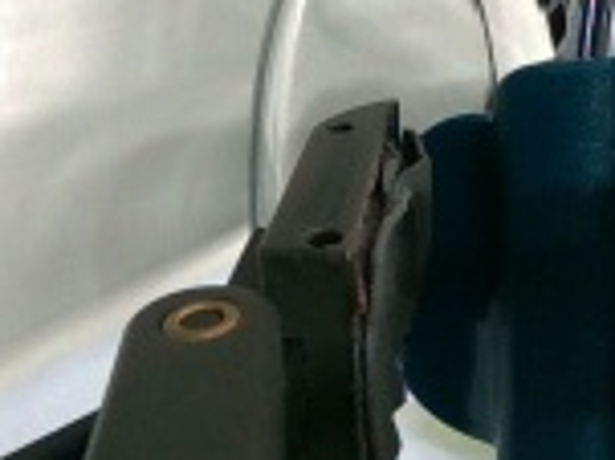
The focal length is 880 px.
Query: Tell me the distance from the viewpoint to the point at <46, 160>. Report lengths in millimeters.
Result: 384 mm, roughly.
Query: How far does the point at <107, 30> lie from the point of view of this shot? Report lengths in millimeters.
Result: Close to 433 mm.
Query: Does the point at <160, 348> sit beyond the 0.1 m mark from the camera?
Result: no
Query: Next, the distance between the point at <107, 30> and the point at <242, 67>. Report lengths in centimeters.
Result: Just about 8.4 cm.
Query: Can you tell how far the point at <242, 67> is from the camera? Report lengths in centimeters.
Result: Its depth is about 49.3 cm.
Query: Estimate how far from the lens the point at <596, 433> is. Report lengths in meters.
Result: The camera is 0.094 m from the point at <596, 433>.
